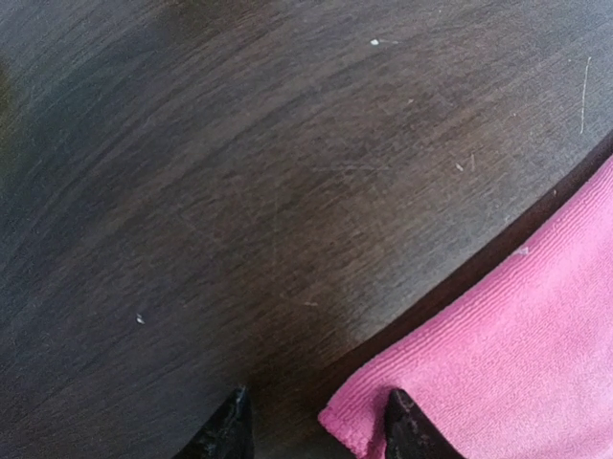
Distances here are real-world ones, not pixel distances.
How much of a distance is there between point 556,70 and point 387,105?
93 mm

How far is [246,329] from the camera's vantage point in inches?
3.83

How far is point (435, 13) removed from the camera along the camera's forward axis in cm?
10.5

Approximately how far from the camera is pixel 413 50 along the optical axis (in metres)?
0.104

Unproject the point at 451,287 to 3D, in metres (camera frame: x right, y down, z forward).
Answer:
(0.045, 0.016, 0.099)

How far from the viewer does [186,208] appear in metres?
0.099

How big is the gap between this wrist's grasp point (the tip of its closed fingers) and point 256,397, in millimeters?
21

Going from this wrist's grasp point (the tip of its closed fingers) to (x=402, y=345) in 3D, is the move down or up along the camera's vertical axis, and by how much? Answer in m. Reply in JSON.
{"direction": "up", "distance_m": 0.019}

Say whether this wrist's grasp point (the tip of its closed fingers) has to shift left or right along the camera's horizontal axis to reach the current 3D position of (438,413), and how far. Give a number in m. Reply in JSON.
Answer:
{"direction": "right", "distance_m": 0.040}

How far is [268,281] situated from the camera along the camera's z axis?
0.098 m

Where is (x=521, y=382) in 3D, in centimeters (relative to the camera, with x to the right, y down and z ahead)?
(7.4, 5.1, 9.1)

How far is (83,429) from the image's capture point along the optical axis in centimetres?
9.3

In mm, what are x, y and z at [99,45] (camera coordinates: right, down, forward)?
(-95, -85, 102)

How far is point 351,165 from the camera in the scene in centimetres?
10.1

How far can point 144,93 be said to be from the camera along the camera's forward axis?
101 mm

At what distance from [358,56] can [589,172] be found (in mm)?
110

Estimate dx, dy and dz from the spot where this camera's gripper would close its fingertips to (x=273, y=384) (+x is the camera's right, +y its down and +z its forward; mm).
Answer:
(-14, -6, 3)

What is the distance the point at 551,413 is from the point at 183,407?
13.9 centimetres

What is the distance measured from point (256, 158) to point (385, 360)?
0.076 metres

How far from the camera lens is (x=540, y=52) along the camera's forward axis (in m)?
0.106

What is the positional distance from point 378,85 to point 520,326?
97mm

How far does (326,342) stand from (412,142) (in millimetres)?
71
